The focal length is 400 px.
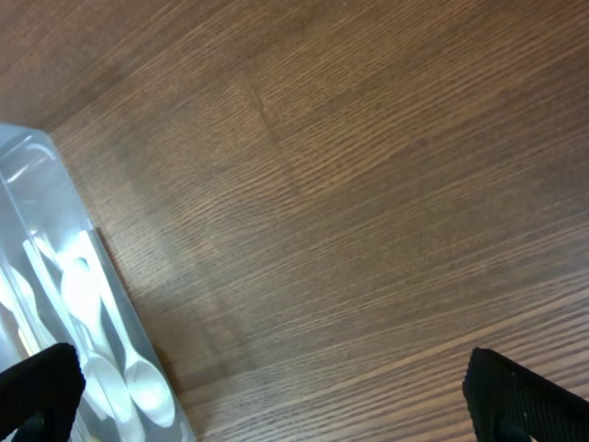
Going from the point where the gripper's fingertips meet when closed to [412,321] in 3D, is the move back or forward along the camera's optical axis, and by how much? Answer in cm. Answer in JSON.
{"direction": "forward", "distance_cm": 16.6}

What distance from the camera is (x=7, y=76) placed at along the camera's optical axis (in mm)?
314

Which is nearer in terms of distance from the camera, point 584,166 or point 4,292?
point 584,166

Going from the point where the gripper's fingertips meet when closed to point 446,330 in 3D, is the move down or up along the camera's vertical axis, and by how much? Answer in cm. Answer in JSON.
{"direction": "down", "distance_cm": 3.5}

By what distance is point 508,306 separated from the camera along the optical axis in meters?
0.25

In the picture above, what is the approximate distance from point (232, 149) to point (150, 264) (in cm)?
11.0

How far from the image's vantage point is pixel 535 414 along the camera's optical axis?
0.241 ft

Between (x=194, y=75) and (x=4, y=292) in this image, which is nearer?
(x=194, y=75)

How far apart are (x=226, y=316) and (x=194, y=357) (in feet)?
0.15

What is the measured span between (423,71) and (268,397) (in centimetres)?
24.4

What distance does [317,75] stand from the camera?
0.26 m

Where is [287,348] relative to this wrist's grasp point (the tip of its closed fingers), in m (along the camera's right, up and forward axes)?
(0.000, -0.055, 0.187)

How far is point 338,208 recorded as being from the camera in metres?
0.26

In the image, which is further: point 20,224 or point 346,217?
point 20,224

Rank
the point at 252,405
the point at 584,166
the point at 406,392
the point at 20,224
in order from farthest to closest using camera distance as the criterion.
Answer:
the point at 20,224, the point at 252,405, the point at 406,392, the point at 584,166

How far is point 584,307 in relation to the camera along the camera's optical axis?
238 millimetres

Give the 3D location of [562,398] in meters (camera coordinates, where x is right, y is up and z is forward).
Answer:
(0.046, -0.030, 0.070)

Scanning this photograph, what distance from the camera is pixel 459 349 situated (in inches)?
10.08

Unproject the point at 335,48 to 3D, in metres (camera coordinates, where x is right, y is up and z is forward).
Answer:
(0.026, 0.110, 0.254)

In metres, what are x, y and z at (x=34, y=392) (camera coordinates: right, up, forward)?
(-0.051, -0.034, 0.075)

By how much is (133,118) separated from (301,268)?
167 mm

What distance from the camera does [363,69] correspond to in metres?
0.25

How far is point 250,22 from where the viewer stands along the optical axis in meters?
0.27

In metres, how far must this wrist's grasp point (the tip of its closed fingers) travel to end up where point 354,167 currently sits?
0.18

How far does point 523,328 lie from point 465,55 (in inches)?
6.55

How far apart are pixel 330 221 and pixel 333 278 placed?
0.04 meters

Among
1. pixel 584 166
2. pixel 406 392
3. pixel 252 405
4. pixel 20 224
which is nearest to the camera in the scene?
pixel 584 166
